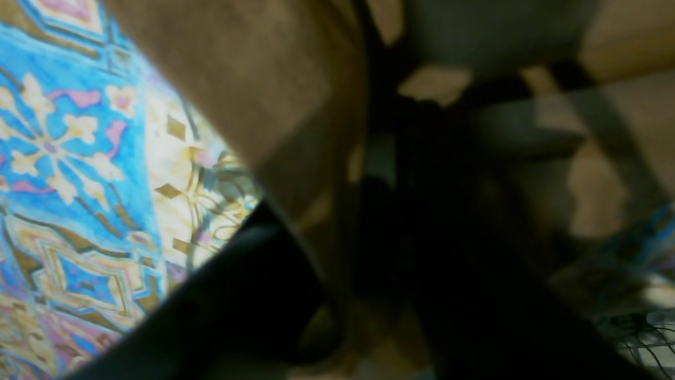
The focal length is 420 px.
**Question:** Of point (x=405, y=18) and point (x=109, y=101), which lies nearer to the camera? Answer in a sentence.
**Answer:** Of point (x=405, y=18) and point (x=109, y=101), the shallower in depth is point (x=405, y=18).

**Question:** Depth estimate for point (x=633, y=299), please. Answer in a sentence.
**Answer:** Point (x=633, y=299) sits 12.8 centimetres from the camera.

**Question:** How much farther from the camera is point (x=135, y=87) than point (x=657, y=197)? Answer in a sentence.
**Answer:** The camera's distance to point (x=135, y=87) is greater than its distance to point (x=657, y=197) by 4.7 centimetres.

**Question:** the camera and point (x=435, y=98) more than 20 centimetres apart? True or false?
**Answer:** False

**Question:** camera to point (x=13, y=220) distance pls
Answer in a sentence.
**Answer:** In this image, the depth of point (x=13, y=220) is roughly 22.2 centimetres.

